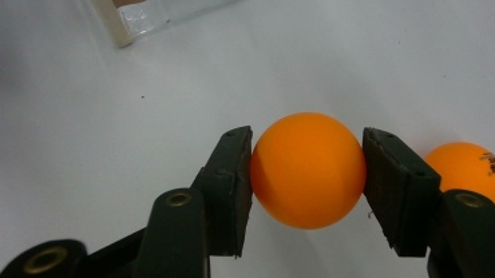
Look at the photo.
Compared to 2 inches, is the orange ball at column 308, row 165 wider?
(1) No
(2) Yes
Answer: (1)
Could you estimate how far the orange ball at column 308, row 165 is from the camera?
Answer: 3 inches.
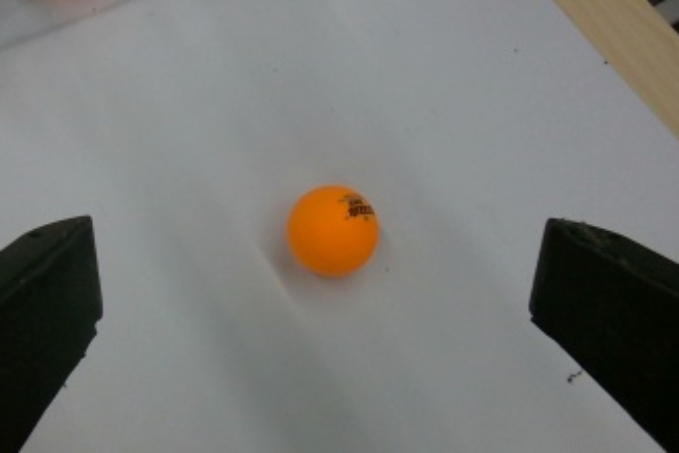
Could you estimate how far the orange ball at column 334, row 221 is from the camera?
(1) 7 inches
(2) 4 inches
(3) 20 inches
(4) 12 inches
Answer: (1)
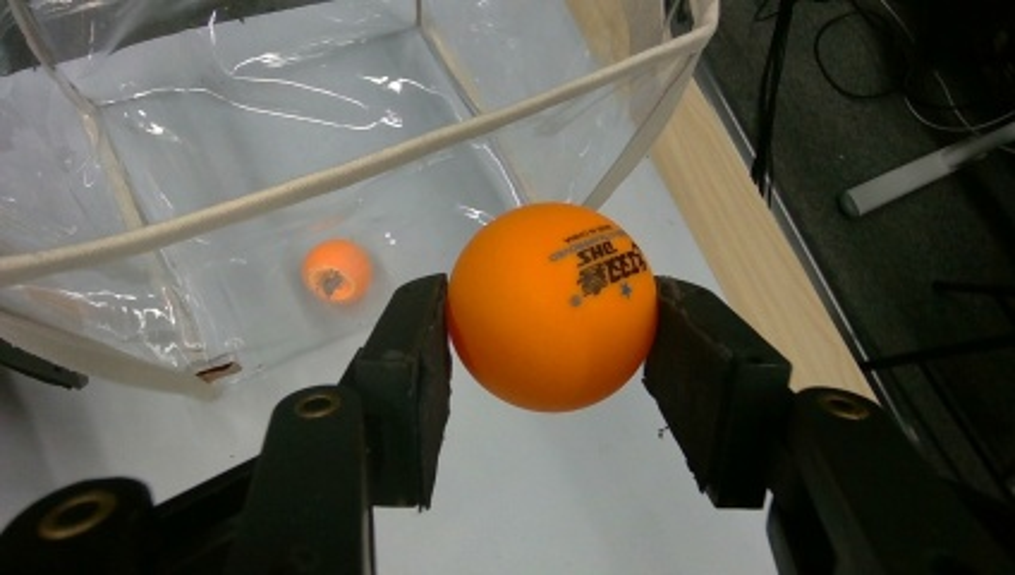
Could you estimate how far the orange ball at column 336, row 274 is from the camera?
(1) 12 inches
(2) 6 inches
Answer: (1)
